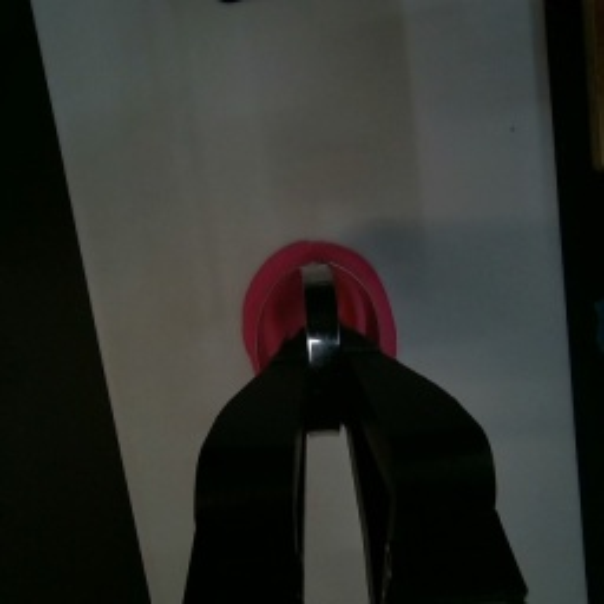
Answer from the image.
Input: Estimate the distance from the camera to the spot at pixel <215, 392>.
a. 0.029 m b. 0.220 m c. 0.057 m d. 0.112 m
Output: b. 0.220 m
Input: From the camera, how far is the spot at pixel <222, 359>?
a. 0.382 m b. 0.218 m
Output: b. 0.218 m
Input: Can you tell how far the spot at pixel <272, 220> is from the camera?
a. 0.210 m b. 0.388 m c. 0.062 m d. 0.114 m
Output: a. 0.210 m
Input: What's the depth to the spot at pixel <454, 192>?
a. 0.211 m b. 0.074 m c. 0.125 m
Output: a. 0.211 m
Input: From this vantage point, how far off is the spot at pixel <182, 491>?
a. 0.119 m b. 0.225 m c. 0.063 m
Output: b. 0.225 m
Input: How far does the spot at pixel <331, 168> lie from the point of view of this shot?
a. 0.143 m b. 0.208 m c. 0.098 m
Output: b. 0.208 m
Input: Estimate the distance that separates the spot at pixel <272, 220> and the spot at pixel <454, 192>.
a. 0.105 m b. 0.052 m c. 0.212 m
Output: a. 0.105 m
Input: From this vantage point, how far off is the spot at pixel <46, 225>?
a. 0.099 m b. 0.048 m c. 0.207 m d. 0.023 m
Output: c. 0.207 m
